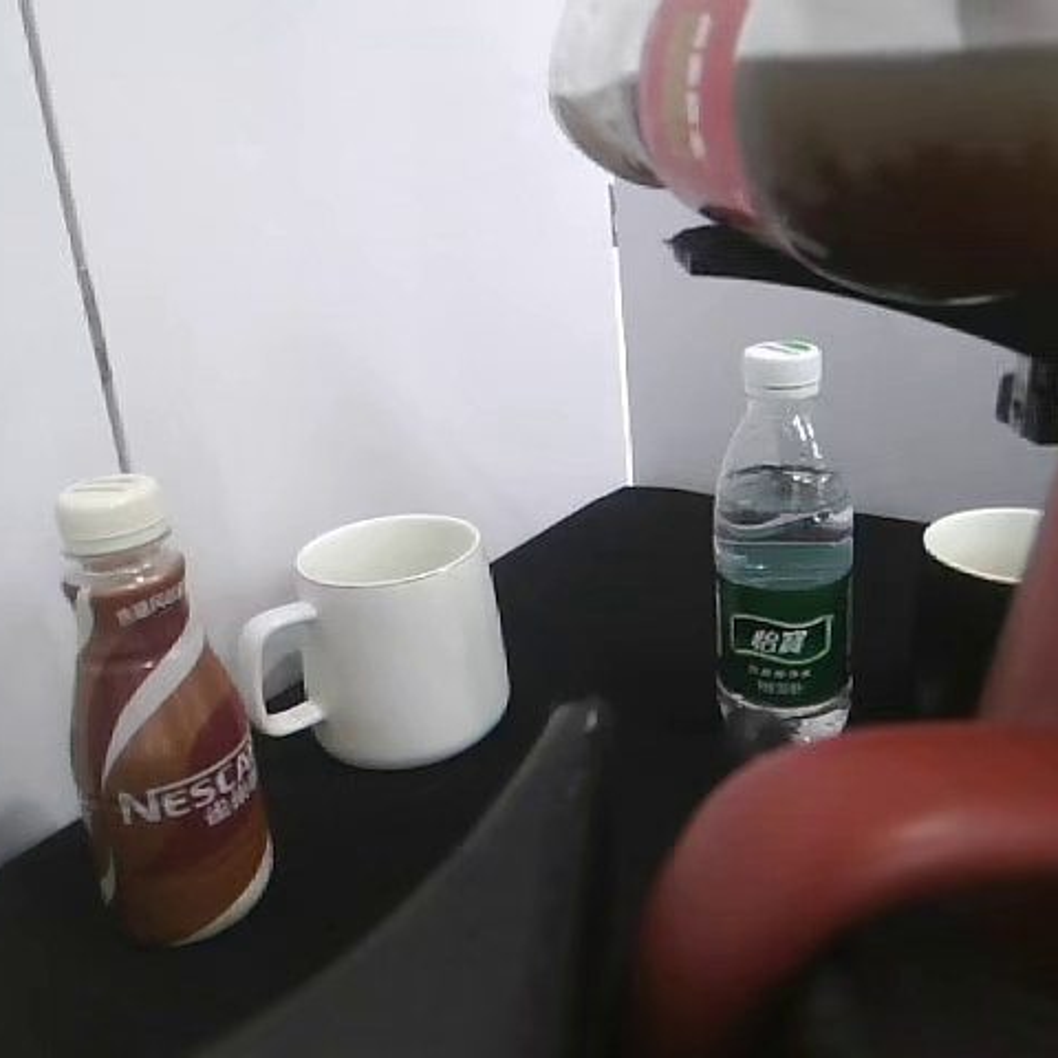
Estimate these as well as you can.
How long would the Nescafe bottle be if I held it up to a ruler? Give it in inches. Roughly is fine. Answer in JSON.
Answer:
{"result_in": 6}
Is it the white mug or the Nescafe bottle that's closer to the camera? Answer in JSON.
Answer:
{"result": "Nescafe bottle"}
